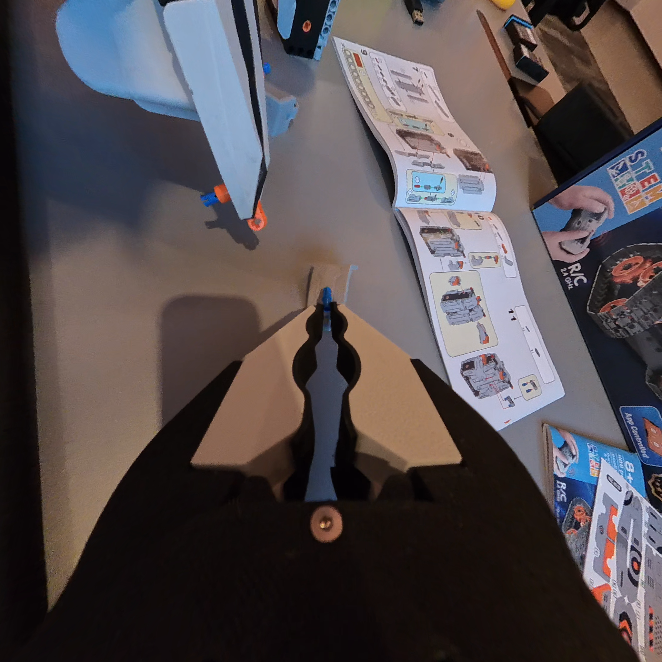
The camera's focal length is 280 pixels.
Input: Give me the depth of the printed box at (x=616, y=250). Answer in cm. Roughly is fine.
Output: 25
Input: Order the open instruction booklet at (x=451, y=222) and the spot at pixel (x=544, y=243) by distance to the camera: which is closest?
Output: open instruction booklet at (x=451, y=222)
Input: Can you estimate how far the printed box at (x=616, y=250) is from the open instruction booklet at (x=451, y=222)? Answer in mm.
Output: 159
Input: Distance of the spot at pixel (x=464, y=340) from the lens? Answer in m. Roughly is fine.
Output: 0.21
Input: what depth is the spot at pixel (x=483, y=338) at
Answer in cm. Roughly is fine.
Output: 22
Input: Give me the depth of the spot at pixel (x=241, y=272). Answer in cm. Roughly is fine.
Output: 16
